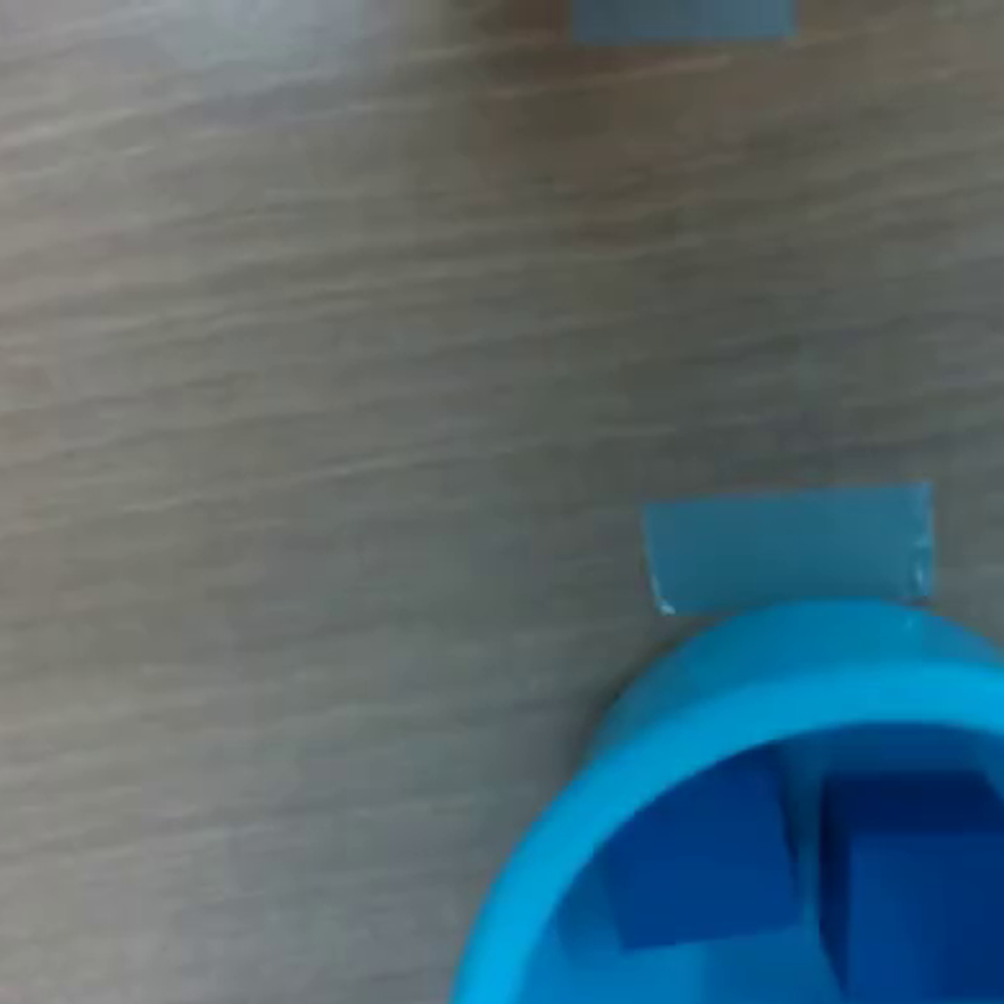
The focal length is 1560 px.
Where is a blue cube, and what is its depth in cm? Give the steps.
Position in the image: (925, 853)
Endpoints: (924, 774), (924, 1002)
Size in the image = 1002 - 774 = 228 px
Real size ≈ 3.4 cm
Depth = focal length × real size / size in the image = 1560 × 3.4 / 228 = 23.3 cm
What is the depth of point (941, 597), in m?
0.24
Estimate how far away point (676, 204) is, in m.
0.23
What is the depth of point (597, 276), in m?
0.23
